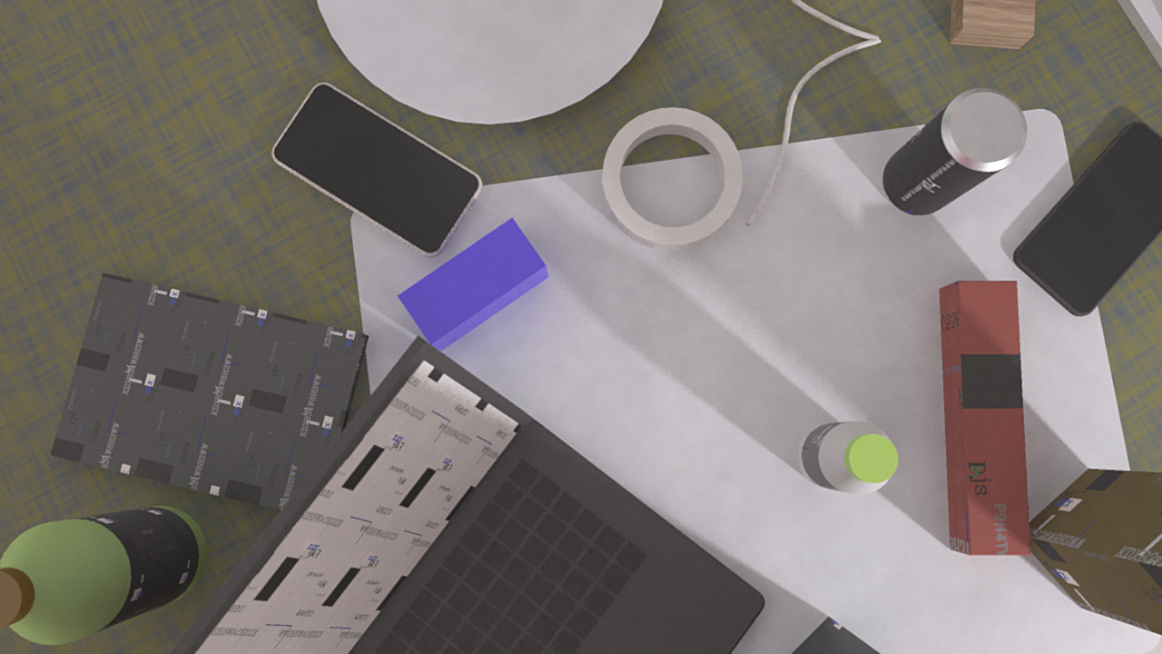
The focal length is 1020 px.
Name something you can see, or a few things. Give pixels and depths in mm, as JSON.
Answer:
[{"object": "can", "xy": [955, 152], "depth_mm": 630}]

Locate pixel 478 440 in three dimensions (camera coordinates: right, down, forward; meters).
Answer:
(-0.068, 0.075, 0.678)

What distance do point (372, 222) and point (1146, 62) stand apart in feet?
1.944

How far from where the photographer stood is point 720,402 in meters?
0.745

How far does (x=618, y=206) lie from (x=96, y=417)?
0.404 metres

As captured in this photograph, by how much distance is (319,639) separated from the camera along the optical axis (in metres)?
0.656

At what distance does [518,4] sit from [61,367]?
431mm

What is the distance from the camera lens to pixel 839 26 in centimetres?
77.2

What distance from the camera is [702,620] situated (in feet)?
2.352

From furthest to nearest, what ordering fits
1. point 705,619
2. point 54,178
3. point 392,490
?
point 54,178, point 705,619, point 392,490

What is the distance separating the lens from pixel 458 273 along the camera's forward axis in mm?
704

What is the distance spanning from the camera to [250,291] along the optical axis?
756mm

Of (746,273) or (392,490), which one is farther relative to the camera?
(746,273)

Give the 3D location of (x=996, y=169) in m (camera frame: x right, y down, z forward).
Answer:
(0.255, -0.097, 0.630)

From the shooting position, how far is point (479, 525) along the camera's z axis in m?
0.724

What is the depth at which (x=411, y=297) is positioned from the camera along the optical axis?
0.702 m

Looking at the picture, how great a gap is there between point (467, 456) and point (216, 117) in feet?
1.073
